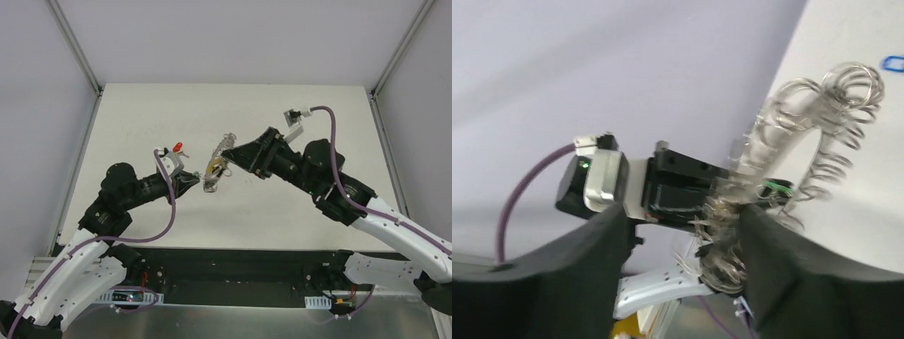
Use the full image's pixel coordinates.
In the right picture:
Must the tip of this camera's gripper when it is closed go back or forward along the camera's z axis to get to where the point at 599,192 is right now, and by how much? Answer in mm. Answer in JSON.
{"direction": "forward", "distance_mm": 88}

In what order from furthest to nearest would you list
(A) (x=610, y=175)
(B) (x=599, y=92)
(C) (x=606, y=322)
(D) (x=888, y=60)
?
(B) (x=599, y=92) → (D) (x=888, y=60) → (A) (x=610, y=175) → (C) (x=606, y=322)

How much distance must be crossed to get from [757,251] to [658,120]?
2.148 ft

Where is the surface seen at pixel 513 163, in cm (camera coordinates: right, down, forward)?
(-36.3, -1.5, 68.0)

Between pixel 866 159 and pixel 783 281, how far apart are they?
466 mm

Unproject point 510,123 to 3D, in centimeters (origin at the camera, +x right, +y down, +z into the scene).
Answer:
(-35.6, -9.7, 65.2)

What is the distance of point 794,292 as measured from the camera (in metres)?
0.072

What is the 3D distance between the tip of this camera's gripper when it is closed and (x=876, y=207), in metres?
0.399

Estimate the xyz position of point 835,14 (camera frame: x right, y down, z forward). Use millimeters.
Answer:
(321, -316, 612)

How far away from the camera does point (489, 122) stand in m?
0.639

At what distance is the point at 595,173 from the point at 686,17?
0.564 m

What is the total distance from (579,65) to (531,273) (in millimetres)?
658

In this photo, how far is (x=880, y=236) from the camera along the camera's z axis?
41.1 centimetres

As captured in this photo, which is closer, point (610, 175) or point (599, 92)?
point (610, 175)

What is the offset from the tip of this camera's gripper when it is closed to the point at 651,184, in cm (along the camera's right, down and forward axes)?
(-2.6, -0.5, 12.9)

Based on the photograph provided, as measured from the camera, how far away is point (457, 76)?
23.50 inches

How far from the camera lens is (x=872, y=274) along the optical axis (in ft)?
0.204

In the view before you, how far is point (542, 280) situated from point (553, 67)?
0.665 metres

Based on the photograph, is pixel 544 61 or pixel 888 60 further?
pixel 544 61

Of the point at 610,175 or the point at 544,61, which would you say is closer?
the point at 610,175

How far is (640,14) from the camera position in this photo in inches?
25.67

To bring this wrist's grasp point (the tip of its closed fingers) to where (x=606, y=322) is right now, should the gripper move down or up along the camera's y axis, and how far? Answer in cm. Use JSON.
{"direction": "down", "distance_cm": 3.5}

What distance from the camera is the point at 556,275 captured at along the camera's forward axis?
67mm

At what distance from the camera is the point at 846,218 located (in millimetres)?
465

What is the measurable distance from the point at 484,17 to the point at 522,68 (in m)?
0.106

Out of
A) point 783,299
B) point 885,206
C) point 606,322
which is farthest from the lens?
point 885,206

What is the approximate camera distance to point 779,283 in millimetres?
83
